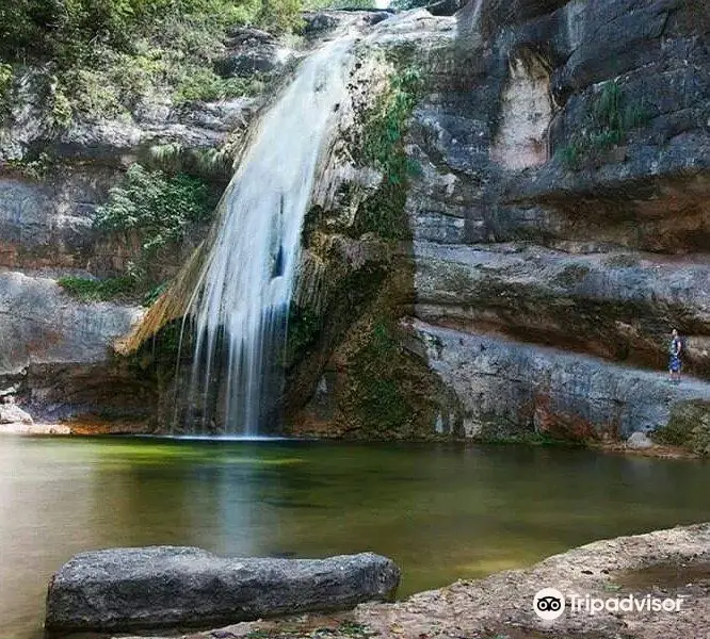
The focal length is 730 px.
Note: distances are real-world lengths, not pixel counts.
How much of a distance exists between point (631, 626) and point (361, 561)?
1506 millimetres

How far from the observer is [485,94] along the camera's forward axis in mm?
18641

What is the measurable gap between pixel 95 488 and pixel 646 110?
12208mm

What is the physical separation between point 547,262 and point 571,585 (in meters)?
12.2

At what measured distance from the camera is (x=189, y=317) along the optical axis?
16.6 m

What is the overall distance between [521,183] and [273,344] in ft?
22.2

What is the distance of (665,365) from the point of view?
14109 mm

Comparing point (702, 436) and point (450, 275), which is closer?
point (702, 436)

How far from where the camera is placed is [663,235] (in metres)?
14.8

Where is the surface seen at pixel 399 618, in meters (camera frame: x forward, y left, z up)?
(3.91, -0.24, -1.59)

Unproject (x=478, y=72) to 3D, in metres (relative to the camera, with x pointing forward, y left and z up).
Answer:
(18.73, -3.14, 6.30)

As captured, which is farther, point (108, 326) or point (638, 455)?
point (108, 326)

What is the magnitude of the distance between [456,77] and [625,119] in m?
5.47

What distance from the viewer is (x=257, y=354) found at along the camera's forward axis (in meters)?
16.3

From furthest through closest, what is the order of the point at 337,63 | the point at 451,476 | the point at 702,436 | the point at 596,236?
1. the point at 337,63
2. the point at 596,236
3. the point at 702,436
4. the point at 451,476

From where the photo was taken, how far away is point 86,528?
6082 mm

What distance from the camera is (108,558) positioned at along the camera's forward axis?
421 centimetres

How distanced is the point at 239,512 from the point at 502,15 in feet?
51.9

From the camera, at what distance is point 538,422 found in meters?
15.1

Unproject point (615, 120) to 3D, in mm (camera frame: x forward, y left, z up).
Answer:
(14891, -5286, 4032)

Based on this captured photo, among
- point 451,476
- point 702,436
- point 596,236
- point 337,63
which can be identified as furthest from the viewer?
point 337,63

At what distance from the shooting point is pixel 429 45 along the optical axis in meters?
19.2

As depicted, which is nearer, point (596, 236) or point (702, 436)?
point (702, 436)
